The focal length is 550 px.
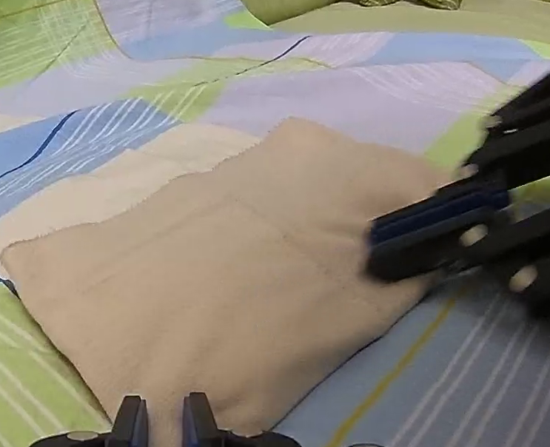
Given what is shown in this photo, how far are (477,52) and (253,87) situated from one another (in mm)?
219

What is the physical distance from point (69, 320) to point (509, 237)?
14.7 cm

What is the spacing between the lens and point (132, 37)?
0.610m

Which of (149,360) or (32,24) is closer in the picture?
(149,360)

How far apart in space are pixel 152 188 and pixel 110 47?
0.383 meters

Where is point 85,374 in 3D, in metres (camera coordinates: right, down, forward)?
(-0.057, 0.046, 0.158)

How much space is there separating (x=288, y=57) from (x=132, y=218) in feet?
0.989

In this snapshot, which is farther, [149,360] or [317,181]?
[317,181]

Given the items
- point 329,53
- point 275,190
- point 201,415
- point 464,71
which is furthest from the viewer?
point 329,53

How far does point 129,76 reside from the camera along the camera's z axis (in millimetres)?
505

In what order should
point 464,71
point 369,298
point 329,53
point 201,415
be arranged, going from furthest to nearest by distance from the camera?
point 329,53
point 464,71
point 369,298
point 201,415

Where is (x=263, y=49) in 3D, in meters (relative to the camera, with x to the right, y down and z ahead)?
(-0.006, -0.168, 0.520)

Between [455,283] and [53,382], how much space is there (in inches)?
5.69

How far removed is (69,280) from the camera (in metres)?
0.197

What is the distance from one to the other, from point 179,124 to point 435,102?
6.64 inches

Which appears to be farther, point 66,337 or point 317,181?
point 317,181

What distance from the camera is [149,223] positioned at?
0.737 ft

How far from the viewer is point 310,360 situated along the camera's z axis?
0.528ft

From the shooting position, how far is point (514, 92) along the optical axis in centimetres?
37.2

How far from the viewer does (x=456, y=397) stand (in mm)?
150

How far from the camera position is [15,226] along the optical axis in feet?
0.836

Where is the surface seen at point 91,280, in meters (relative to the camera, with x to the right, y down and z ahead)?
(-0.067, 0.021, 0.195)

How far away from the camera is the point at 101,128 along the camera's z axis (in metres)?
0.349
